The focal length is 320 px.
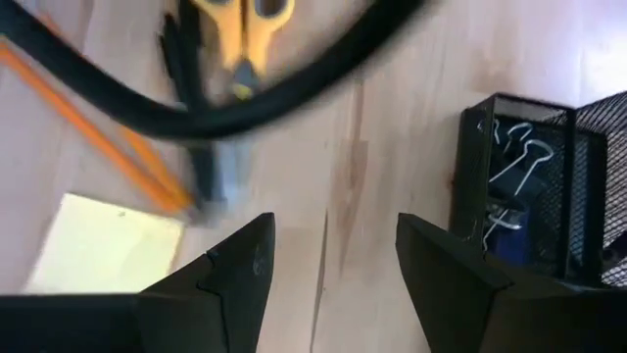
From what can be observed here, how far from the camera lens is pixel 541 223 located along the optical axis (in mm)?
204

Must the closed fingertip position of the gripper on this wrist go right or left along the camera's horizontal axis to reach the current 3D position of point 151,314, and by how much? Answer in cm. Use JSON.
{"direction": "left", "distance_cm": 2.9}

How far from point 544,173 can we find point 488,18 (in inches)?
4.79

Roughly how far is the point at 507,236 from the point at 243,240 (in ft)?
0.624

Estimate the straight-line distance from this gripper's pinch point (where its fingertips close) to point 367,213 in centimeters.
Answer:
10.7

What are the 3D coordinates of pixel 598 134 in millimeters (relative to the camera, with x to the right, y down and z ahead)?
(202, -29, 224)

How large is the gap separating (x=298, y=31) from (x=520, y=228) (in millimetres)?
198

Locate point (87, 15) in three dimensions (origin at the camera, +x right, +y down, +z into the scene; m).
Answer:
(-0.152, -0.108, 0.213)

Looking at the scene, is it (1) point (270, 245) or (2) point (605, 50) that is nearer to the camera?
(1) point (270, 245)

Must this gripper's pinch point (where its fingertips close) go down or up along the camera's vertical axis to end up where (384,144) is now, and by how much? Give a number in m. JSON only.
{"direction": "up", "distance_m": 0.040}

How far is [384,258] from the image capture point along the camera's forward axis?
0.689 feet

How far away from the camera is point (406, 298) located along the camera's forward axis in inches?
8.20

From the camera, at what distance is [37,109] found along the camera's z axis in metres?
0.204

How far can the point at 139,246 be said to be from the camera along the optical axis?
0.198 m

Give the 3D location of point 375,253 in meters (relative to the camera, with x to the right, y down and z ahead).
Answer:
(0.041, 0.051, 0.210)

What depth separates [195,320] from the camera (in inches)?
1.83

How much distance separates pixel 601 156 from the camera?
0.732ft

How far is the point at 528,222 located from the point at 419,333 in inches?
3.95

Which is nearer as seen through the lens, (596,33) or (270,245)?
(270,245)

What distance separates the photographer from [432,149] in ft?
0.725

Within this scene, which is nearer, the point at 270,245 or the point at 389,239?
the point at 270,245

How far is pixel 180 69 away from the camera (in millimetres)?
210

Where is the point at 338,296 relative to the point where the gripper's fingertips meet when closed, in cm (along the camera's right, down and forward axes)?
(0.6, 5.9, 9.6)

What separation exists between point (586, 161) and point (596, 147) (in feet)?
0.044

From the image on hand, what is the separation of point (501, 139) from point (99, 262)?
262mm
